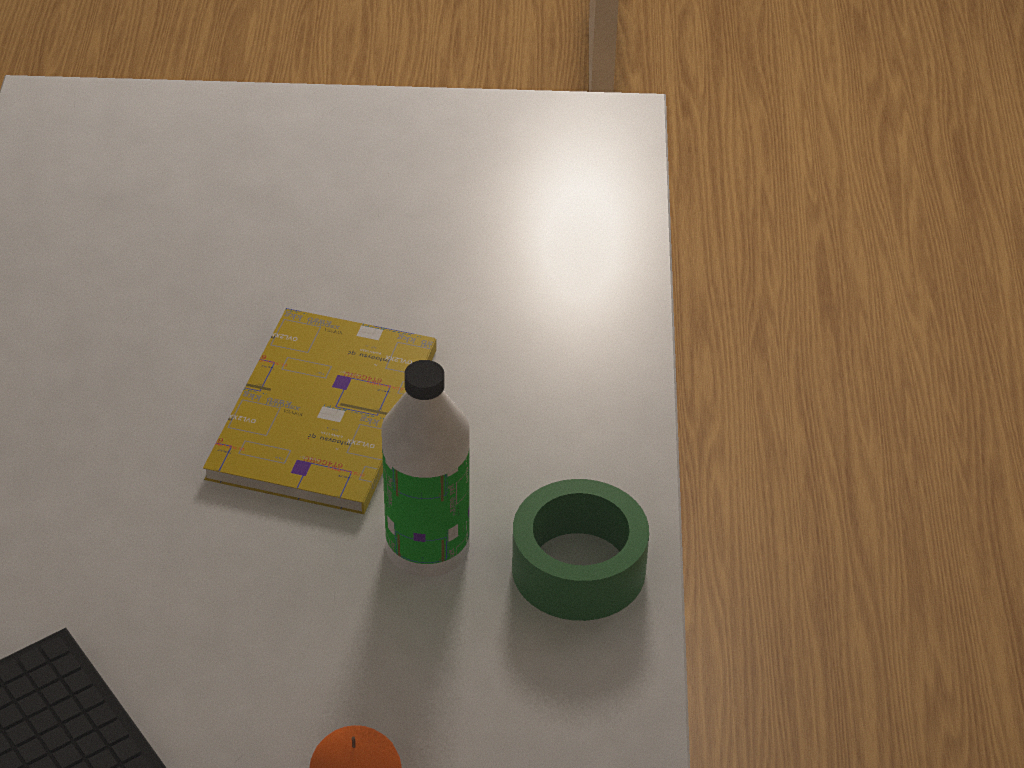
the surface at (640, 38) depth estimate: 3.39 m
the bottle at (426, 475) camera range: 1.65 m
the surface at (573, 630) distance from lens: 1.70 m
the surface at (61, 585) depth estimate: 1.72 m
